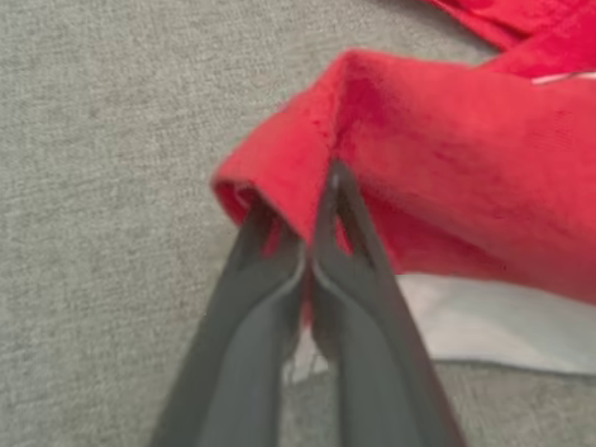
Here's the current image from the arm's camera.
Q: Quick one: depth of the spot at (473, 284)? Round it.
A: roughly 13 centimetres
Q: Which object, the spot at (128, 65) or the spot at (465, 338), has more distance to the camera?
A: the spot at (128, 65)
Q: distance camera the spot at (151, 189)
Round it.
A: roughly 14 centimetres
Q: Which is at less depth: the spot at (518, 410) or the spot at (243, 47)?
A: the spot at (518, 410)
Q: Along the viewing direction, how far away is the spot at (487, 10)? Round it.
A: roughly 15 centimetres
